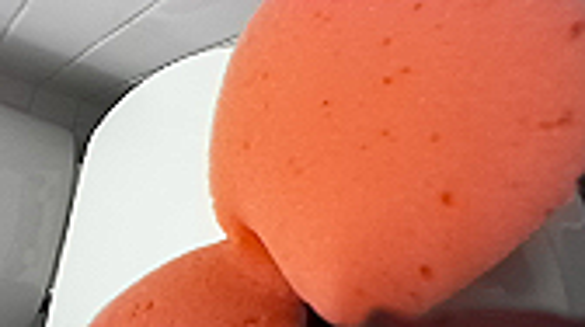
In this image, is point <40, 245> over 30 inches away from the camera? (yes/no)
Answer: No.
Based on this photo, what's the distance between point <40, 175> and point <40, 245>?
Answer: Somewhere around 4.2 inches.
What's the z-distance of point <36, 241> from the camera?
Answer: 17.8 inches.
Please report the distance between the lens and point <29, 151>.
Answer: Its depth is about 18.2 inches.
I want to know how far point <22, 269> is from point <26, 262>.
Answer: Just about 0.4 inches.
